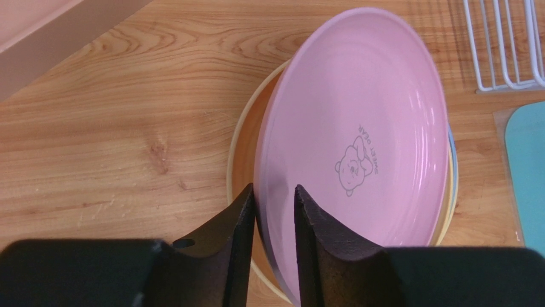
**Please check if the fingers are aligned to the cream-yellow plate at (240, 160) within 0.031 metres.
A. No B. Yes**
A. No

**Please check if the fingers are aligned to the pink plate at (358, 128) within 0.02 metres.
A. No B. Yes**
A. No

**Is the cream-yellow plate at (240, 160) still farther away than 0.024 metres along the line the tool tip is pointing?
A. Yes B. No**
A. Yes

**Where along the depth axis is the pink plate at (358, 128), counting from the camera?
A. 0.368 metres B. 0.045 metres C. 0.183 metres D. 0.091 metres**
C. 0.183 metres

